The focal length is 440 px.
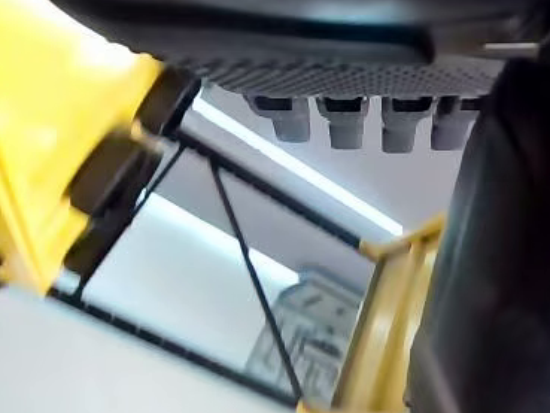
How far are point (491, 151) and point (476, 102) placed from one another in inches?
2.15

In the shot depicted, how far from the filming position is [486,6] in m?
0.05

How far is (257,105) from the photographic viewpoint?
4.40 inches

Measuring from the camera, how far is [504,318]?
48mm

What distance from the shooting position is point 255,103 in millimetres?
110

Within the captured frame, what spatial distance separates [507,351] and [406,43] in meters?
0.04

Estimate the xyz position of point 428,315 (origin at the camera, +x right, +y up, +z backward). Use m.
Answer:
(0.023, -0.017, -0.064)

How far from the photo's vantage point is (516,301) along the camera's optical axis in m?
0.05

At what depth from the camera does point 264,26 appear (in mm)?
55

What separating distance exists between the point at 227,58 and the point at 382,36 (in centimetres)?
2.4

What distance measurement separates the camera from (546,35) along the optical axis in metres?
0.05

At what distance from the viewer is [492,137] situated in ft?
0.16

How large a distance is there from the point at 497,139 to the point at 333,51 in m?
0.02

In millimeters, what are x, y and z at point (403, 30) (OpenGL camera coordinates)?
(16, 21, -52)

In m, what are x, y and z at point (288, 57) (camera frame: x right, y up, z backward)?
(0.002, 0.021, -0.064)

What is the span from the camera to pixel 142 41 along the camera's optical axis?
0.06 m
